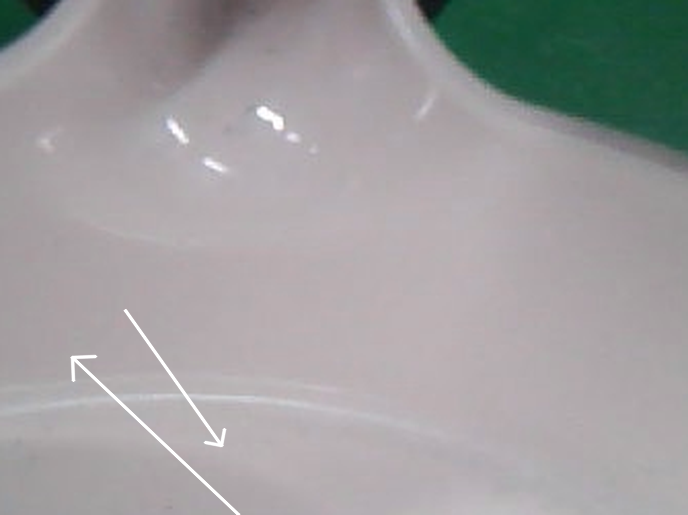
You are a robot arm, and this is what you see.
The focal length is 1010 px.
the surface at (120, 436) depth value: 118 mm.
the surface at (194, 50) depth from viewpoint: 125 mm.
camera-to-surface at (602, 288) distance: 116 mm.
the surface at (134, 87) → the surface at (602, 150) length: 52 mm.
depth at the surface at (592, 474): 122 mm.
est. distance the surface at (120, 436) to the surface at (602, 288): 57 mm.
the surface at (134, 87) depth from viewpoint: 100 mm.
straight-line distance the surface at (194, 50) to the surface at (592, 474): 69 mm.
